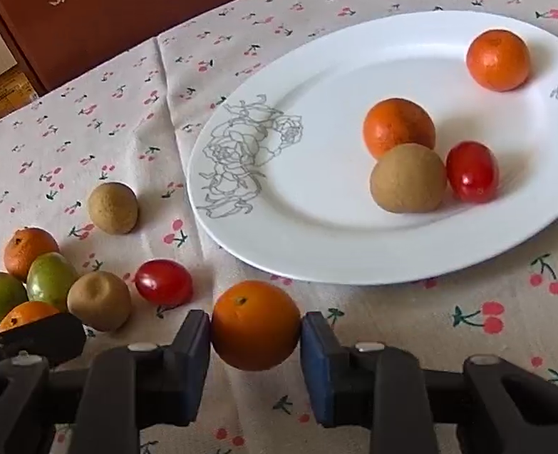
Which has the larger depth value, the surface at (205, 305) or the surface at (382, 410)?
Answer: surface at (205, 305)
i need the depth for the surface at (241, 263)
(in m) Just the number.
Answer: 0.222
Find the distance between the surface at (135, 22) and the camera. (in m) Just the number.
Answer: 0.464
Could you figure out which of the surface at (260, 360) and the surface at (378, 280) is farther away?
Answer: surface at (378, 280)
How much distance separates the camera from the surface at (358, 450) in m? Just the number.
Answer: 0.152
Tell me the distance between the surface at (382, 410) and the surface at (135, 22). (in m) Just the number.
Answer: 0.471
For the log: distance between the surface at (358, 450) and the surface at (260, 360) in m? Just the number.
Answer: 0.046
